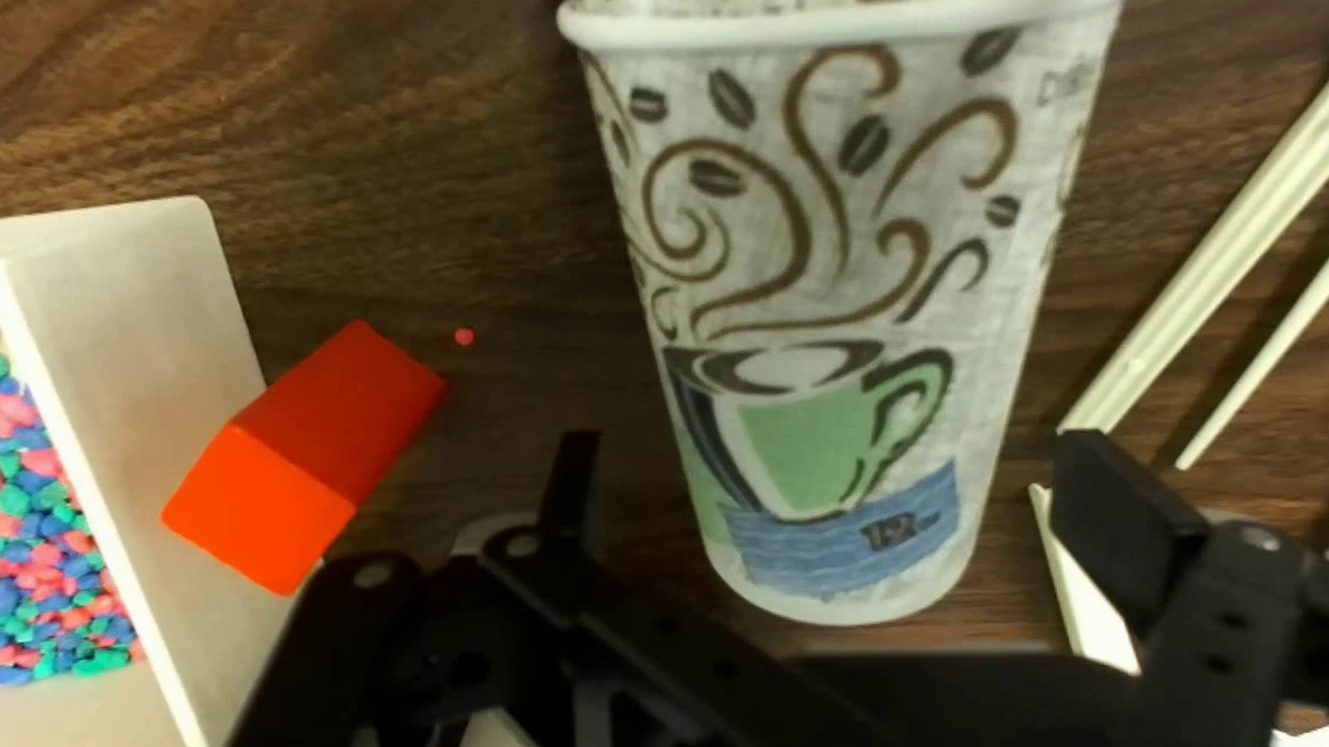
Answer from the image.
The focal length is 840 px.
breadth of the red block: 0.029 m
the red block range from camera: 0.161 m
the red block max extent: 0.062 m
